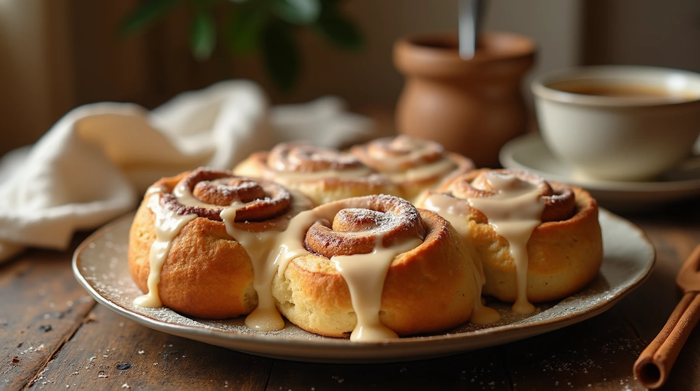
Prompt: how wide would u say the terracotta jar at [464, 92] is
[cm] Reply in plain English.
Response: Best guess: 8.7 centimetres.

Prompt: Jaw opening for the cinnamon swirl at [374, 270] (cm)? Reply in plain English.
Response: It's about 8.8 centimetres across.

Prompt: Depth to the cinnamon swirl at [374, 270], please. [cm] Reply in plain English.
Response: The camera is 47.5 centimetres from the cinnamon swirl at [374, 270].

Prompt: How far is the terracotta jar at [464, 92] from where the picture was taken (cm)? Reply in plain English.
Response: Maybe 77.5 centimetres.

